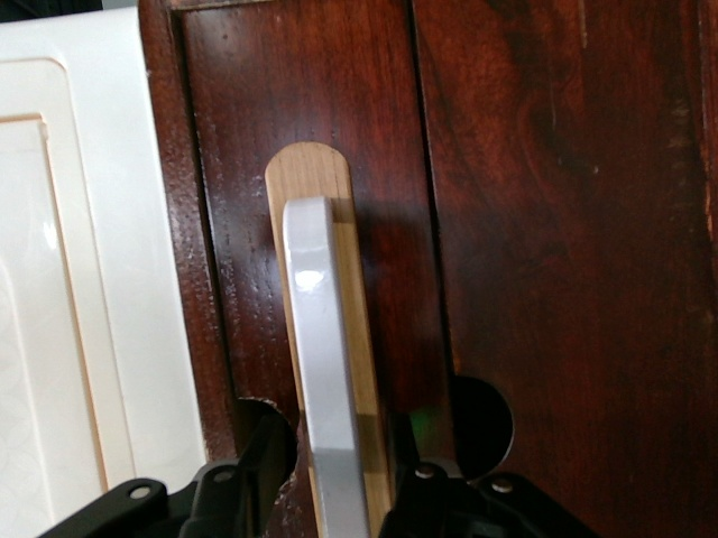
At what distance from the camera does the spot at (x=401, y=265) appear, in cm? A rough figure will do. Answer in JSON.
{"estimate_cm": 15}
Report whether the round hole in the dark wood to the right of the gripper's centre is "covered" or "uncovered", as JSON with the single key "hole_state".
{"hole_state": "uncovered"}
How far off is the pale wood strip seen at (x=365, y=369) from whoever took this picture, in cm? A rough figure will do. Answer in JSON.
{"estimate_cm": 14}
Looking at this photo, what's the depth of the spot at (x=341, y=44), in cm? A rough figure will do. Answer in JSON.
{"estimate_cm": 14}
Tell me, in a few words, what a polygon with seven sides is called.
A heptagon
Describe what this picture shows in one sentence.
A black gripper reaches toward a pale grey handle on a light wood backing, set against a dark reddish-brown wooden surface with a white panel at the left.
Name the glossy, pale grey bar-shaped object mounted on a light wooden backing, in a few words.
A handle
